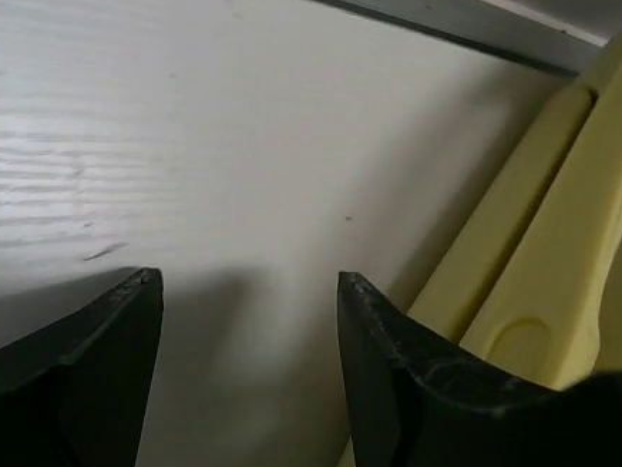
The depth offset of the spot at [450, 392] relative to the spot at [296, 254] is -10.5 cm.
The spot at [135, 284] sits 12.7 cm from the camera.
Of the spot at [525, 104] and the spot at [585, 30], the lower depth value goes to the spot at [525, 104].
